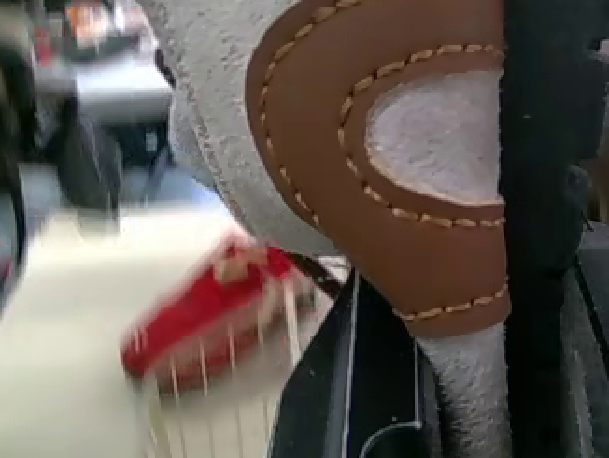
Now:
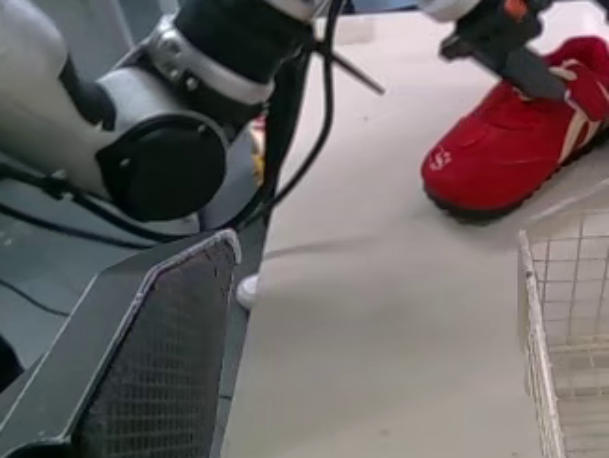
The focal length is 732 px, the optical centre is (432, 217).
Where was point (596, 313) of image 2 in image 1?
out of view
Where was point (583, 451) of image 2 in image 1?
out of view
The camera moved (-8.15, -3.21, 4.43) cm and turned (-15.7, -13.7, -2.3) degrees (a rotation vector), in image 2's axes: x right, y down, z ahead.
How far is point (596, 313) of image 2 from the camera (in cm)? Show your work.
In image 1: out of view, so can't triangulate
Depth ≈ 39.3 cm
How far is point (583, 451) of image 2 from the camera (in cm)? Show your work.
In image 1: out of view, so can't triangulate
Depth ≈ 33.3 cm
